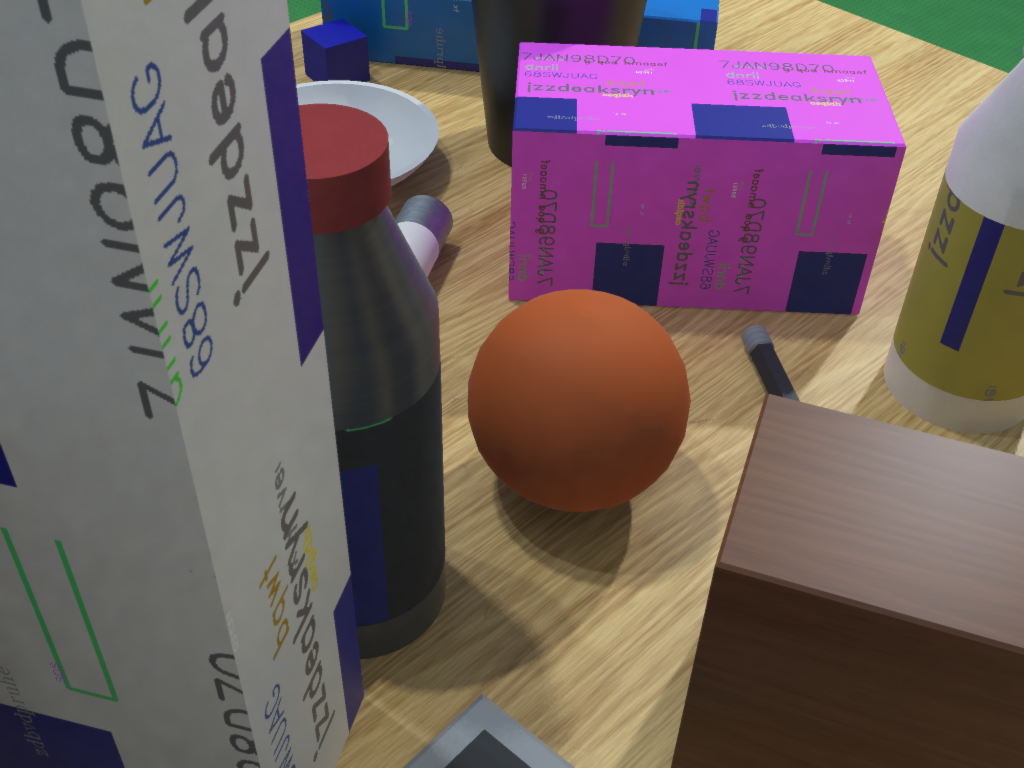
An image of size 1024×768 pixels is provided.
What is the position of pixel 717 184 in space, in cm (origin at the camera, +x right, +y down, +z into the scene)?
(7.1, -6.9, 40.3)

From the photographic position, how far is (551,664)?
32.2 cm

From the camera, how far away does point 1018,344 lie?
0.367 metres

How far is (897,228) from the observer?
1.583 feet

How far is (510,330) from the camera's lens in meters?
0.335

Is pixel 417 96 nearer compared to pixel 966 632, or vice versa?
pixel 966 632

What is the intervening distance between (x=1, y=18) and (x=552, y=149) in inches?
10.83

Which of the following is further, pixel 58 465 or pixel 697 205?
pixel 697 205

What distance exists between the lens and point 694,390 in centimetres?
40.6

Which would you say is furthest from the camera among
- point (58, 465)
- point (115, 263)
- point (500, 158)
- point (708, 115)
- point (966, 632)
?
point (500, 158)

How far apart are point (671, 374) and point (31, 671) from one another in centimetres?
18.2

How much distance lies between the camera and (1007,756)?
24.7 centimetres

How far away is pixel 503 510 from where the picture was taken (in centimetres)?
36.3

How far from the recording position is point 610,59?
430 mm

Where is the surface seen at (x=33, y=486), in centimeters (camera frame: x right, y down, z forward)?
(-7.9, 1.7, 19.4)

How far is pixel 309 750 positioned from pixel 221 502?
10.1 cm

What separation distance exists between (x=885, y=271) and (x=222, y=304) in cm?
34.1

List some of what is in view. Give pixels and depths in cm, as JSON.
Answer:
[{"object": "ball", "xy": [578, 400], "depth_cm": 31.9}, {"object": "block", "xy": [335, 52], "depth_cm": 54.5}]
